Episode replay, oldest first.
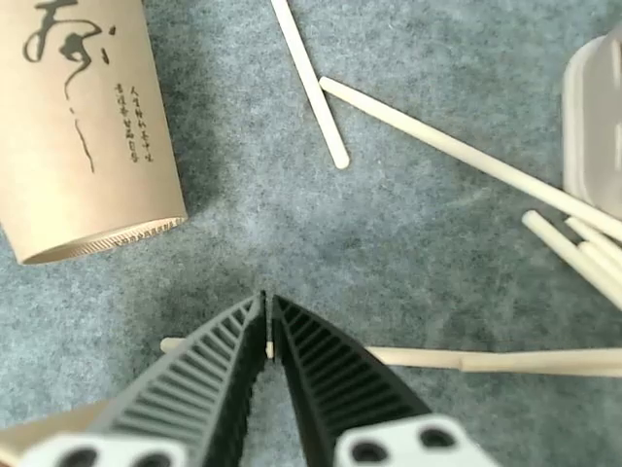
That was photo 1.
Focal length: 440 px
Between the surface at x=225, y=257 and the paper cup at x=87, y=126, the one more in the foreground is the paper cup at x=87, y=126.
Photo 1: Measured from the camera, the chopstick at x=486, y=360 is 138 millimeters away.
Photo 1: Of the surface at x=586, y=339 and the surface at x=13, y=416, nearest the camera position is the surface at x=586, y=339.
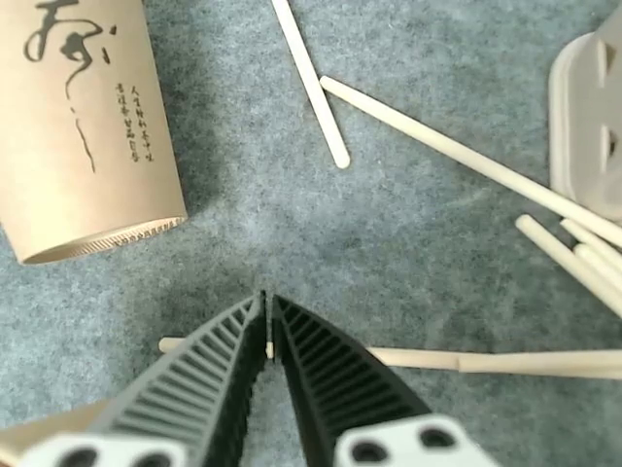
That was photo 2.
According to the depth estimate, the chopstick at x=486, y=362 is 138 millimeters from the camera.
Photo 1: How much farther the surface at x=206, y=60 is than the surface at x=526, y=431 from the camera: 23 millimeters.
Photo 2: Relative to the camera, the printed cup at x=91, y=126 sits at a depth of 114 millimeters.
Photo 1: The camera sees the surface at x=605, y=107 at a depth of 136 millimeters.
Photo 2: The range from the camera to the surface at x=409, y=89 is 150 millimeters.
